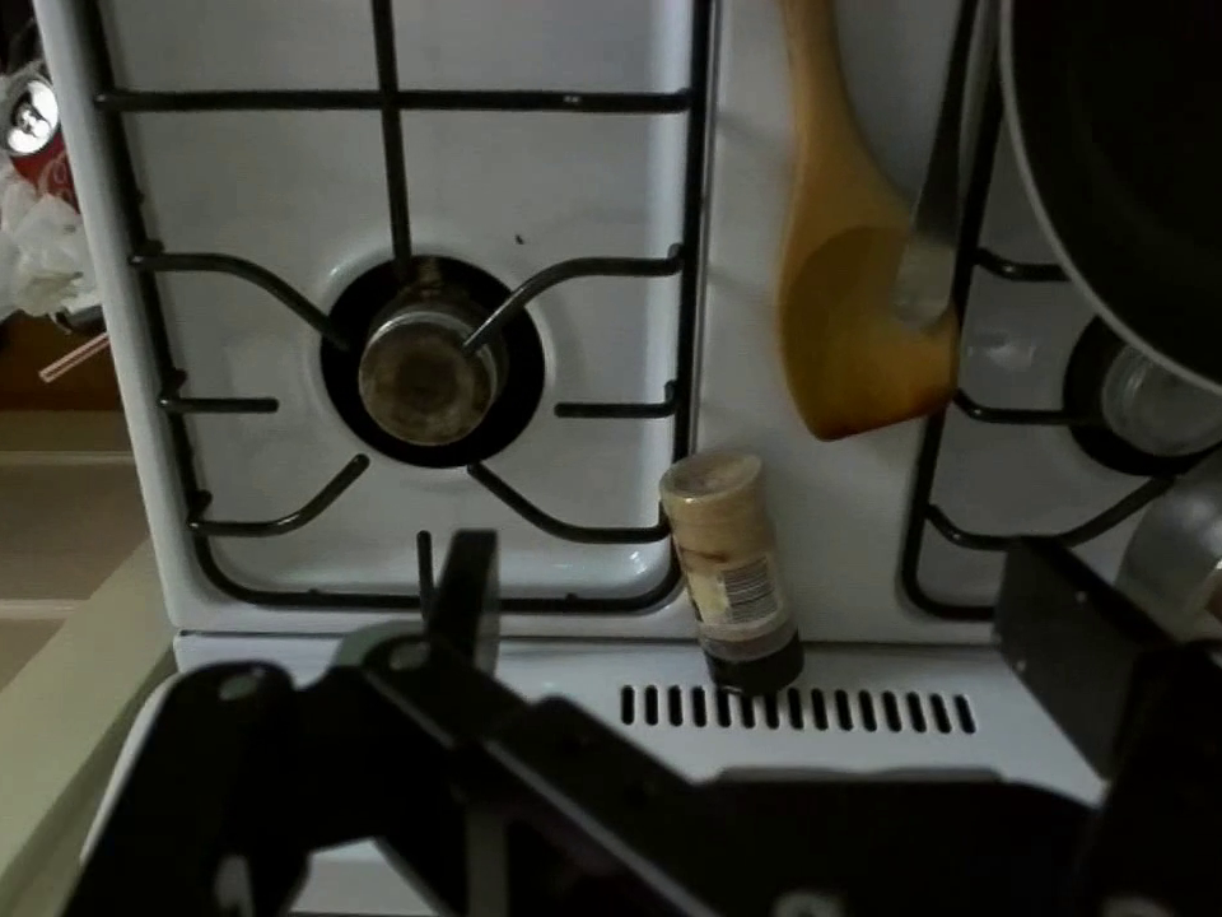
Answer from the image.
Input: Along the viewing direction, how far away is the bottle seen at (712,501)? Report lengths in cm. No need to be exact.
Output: 37 centimeters
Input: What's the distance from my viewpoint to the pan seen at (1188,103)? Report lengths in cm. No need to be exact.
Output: 31 centimeters
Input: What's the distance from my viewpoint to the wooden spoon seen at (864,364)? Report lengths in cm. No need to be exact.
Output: 38 centimeters
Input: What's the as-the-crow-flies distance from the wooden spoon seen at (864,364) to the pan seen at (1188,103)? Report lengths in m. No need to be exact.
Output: 0.13 meters
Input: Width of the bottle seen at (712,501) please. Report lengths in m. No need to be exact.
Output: 0.04 meters
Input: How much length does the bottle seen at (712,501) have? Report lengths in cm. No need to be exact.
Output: 11 centimeters
